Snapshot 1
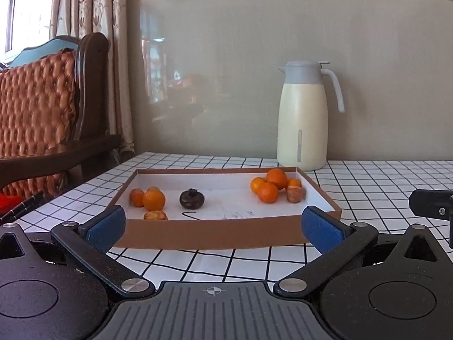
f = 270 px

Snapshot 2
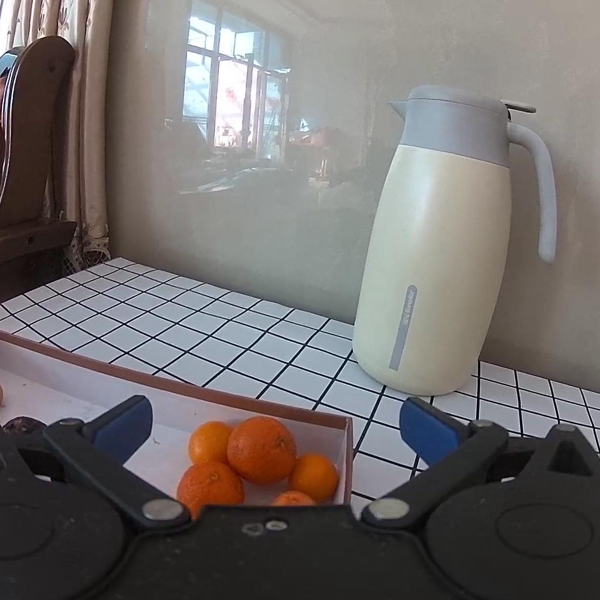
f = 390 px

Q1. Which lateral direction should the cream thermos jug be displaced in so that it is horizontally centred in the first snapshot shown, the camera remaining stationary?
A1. left

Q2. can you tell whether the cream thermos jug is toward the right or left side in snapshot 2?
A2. right

